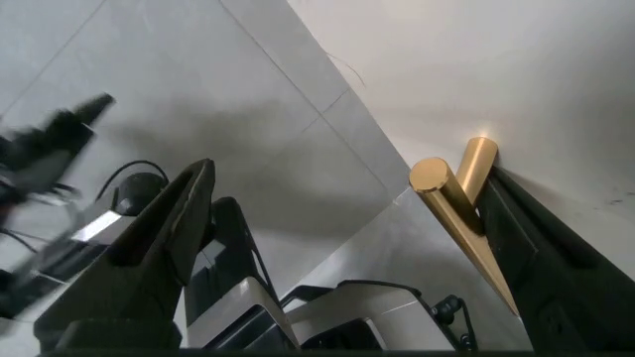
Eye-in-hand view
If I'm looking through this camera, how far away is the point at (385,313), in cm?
around 72.5 cm
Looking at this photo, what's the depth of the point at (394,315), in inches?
around 28.1 in
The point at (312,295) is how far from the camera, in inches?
around 33.5 in
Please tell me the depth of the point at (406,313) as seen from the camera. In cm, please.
around 70.7 cm
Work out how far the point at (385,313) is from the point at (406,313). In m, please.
around 0.046 m
